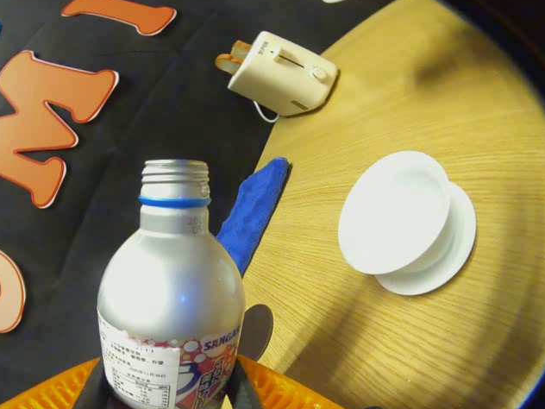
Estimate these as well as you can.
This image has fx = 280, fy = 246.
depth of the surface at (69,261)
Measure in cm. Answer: 30.4 centimeters.
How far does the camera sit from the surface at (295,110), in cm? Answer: 37.9 centimeters.
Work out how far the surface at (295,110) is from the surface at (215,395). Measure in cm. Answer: 38.2 centimeters.
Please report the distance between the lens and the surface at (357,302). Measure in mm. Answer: 157 millimeters.
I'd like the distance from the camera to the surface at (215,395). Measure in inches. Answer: 3.4 inches.
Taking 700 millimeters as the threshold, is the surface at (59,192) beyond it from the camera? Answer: No.
